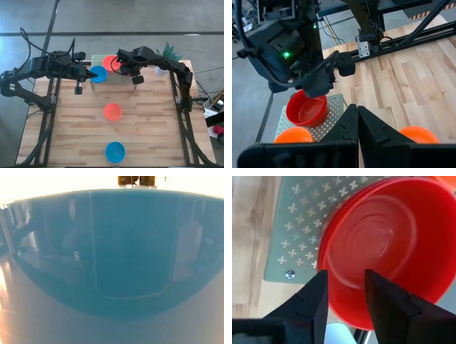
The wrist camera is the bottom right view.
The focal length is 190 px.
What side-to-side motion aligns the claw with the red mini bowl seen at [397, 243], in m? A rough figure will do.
For the red mini bowl seen at [397, 243]: 0.05 m right.
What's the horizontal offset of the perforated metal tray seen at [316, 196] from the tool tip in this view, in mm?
Close to 25 mm left.
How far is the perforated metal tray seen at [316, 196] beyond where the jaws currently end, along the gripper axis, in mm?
Around 74 mm forward.
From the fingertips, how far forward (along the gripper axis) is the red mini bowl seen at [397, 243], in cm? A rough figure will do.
About 8 cm.
